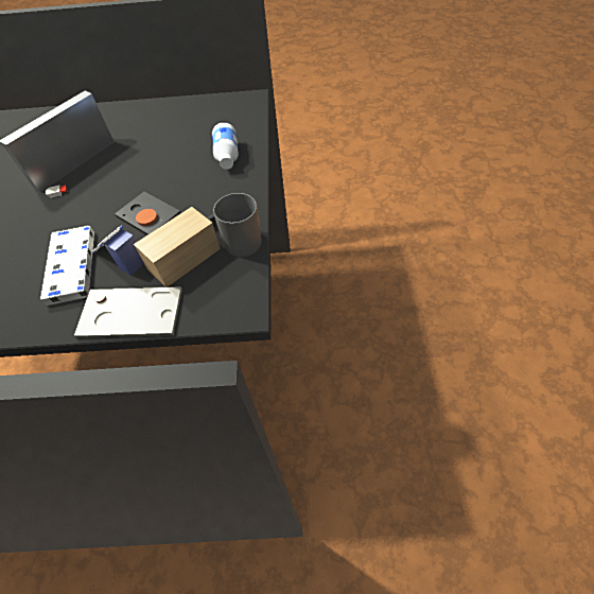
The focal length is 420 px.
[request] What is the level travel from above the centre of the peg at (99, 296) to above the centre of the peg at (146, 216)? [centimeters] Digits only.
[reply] 20.2
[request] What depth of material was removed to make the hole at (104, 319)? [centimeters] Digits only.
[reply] 0.4
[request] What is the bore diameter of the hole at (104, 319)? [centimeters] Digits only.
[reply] 3.3
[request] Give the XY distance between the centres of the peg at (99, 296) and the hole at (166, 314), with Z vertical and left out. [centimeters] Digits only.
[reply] 13.1
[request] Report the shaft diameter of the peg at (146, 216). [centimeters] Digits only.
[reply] 4.1
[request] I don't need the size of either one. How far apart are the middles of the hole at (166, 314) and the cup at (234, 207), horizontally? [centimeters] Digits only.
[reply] 20.4
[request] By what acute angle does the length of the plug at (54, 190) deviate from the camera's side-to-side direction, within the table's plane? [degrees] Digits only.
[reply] 17
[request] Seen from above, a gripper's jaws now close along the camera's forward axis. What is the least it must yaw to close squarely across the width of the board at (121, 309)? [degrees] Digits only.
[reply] 0
